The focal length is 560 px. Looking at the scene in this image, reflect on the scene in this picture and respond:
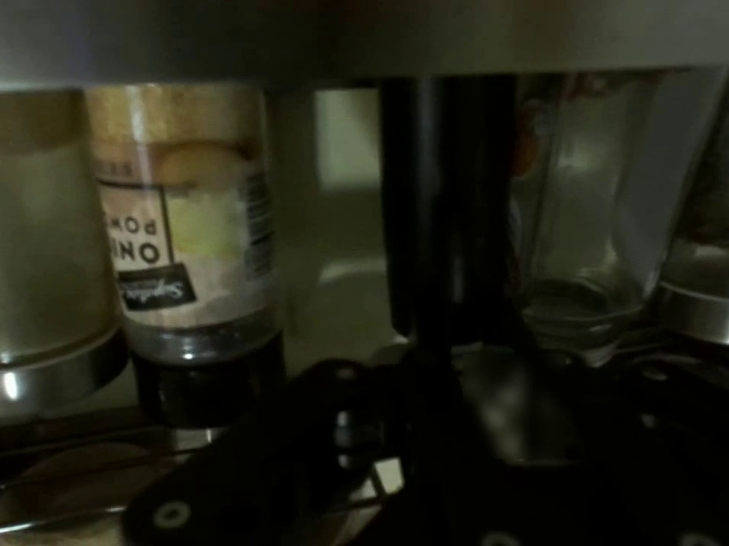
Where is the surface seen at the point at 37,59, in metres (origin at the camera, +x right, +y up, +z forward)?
(-0.048, 0.032, 0.082)

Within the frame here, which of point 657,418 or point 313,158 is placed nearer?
point 657,418

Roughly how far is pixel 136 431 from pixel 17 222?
0.086 meters

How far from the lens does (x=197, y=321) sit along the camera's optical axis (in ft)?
0.459

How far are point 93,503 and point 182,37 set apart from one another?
12.7 centimetres

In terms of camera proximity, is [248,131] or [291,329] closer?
[248,131]

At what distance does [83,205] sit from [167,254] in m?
0.025

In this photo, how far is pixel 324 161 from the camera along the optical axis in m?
0.177

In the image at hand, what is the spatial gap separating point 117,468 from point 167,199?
3.54 inches

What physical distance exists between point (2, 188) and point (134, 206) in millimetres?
28

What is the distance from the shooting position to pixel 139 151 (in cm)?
12.5

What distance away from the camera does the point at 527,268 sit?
0.163 metres

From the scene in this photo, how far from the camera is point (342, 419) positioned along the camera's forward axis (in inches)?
4.48

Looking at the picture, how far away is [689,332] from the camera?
6.40 inches

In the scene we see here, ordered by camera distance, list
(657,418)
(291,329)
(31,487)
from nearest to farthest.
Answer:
(657,418)
(31,487)
(291,329)

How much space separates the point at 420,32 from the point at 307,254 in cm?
10.1

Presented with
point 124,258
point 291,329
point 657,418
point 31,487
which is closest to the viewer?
point 657,418

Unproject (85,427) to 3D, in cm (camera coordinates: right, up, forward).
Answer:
(-9.2, -5.1, 18.2)

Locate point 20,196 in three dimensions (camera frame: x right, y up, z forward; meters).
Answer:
(-0.078, 0.017, 0.125)

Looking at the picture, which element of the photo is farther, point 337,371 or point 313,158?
point 313,158

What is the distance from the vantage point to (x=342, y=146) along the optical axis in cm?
17.7

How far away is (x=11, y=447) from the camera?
17.6 cm

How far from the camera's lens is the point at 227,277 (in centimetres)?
13.9
